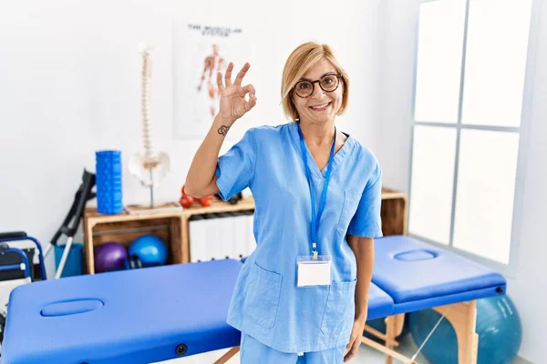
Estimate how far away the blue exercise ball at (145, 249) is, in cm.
291.4
